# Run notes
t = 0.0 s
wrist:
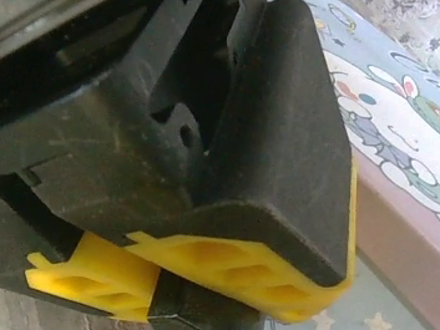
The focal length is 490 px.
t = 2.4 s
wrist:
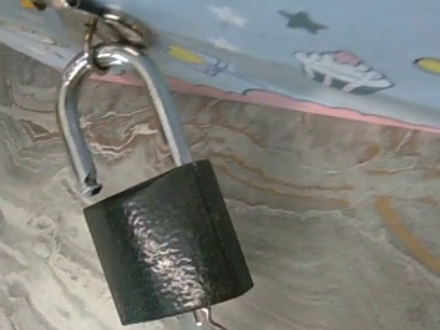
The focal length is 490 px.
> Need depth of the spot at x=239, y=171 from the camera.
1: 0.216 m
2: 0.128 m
2: 0.128 m
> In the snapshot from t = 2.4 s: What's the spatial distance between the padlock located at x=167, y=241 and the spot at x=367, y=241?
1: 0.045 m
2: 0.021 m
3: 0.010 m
1: 0.045 m
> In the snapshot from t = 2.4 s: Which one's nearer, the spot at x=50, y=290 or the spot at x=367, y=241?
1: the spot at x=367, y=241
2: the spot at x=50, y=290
1: the spot at x=367, y=241
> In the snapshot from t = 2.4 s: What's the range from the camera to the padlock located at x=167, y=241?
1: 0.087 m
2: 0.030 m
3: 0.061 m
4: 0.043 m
1: 0.087 m
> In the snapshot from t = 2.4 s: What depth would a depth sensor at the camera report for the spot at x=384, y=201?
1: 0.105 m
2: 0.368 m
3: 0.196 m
1: 0.105 m
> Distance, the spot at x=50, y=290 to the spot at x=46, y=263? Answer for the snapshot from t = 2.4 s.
0.010 m.
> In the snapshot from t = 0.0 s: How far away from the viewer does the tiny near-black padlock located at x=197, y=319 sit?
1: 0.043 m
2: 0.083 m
2: 0.083 m
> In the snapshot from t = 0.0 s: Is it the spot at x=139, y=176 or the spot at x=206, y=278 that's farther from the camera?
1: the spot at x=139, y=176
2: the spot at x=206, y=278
2: the spot at x=206, y=278
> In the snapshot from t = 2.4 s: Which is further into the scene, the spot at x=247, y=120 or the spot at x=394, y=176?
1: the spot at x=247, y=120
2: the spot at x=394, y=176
1: the spot at x=247, y=120
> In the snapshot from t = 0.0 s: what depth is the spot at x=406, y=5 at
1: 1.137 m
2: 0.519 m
2: 0.519 m
